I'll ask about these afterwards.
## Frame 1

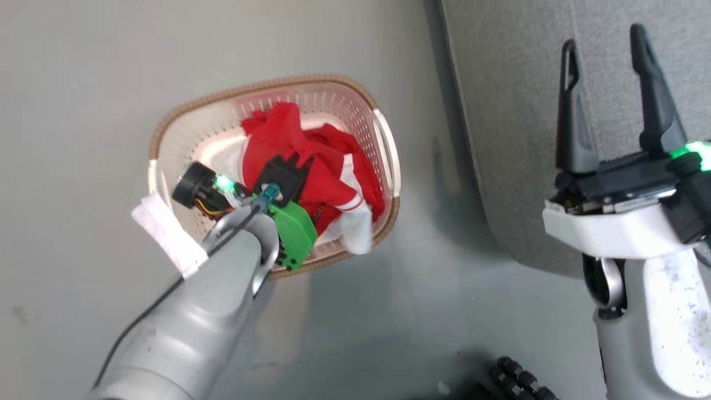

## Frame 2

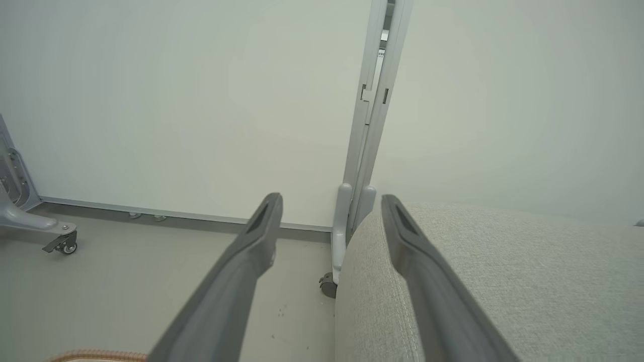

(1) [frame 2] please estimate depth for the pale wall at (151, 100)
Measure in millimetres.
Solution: 598
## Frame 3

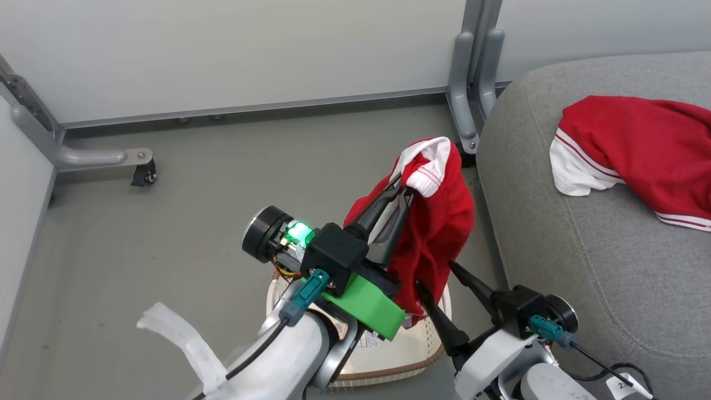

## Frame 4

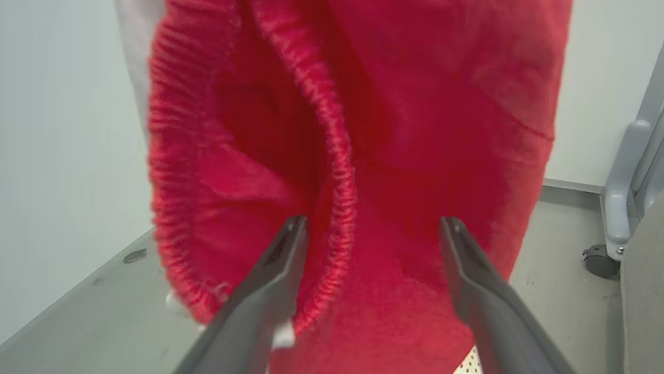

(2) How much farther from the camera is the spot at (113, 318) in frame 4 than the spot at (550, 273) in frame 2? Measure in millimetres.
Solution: 446
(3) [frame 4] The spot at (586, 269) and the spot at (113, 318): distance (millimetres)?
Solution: 969
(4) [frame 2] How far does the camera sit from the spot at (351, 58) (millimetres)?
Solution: 555
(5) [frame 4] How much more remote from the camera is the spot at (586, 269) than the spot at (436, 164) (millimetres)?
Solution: 456
